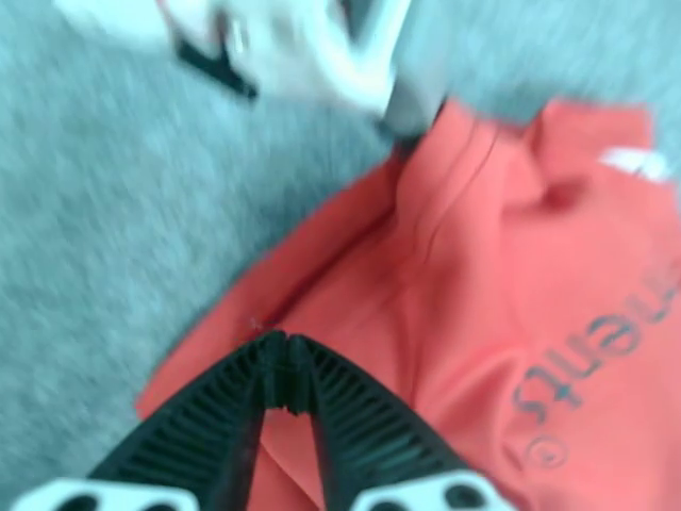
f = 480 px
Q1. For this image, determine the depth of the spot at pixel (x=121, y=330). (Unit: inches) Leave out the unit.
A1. 7.2

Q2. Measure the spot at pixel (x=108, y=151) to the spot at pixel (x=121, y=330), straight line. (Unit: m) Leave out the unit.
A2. 0.082

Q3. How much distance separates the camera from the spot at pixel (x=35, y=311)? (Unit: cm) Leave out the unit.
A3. 18.4

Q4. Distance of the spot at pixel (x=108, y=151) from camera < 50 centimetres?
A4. Yes.

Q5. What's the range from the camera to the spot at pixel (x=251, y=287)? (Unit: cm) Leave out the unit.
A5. 17.7

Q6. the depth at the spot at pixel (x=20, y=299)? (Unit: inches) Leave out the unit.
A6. 7.3

